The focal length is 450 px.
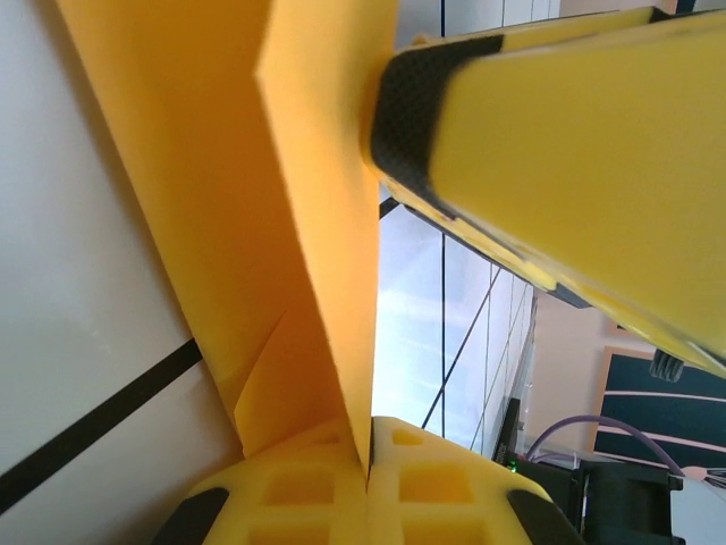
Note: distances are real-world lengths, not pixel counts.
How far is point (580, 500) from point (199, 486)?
1.364 ft

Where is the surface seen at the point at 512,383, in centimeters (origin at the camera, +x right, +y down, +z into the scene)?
(16.7, 11.9, 49.4)

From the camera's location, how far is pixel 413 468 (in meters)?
0.07

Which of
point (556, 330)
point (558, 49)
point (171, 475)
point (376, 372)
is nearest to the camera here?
point (558, 49)

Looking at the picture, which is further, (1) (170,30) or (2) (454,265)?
(2) (454,265)

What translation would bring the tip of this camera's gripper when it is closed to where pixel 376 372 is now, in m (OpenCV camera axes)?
(0.003, -0.006, 0.038)

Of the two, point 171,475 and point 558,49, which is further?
point 171,475

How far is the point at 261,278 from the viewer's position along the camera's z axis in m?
0.06

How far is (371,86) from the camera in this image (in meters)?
0.06

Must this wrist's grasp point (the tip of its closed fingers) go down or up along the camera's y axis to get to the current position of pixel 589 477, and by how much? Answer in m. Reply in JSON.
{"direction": "down", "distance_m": 0.144}

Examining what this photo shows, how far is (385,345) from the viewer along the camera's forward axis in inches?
5.31

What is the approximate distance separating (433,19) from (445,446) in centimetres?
12.3

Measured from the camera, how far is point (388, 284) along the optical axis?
0.13 m

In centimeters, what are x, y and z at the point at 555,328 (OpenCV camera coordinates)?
(29.6, 8.2, 68.1)

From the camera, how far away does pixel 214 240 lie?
0.191 feet

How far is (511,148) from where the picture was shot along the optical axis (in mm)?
47

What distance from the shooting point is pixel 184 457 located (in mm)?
67

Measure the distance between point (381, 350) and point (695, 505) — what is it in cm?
36.9

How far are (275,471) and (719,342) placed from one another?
0.06 m

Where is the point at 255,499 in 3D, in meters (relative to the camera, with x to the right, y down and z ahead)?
(-0.014, 0.031, 0.061)

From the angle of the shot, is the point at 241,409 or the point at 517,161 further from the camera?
the point at 241,409

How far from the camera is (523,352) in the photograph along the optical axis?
0.56m

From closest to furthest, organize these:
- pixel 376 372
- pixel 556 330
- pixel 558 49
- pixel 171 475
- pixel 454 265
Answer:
pixel 558 49 < pixel 171 475 < pixel 376 372 < pixel 454 265 < pixel 556 330

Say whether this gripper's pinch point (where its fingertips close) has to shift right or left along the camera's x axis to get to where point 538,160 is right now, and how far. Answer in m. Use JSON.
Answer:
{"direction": "right", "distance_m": 0.017}

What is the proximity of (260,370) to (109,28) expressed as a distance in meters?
0.05

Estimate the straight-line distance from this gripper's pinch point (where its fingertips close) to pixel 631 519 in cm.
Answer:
37.3

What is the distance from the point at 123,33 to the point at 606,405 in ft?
2.64
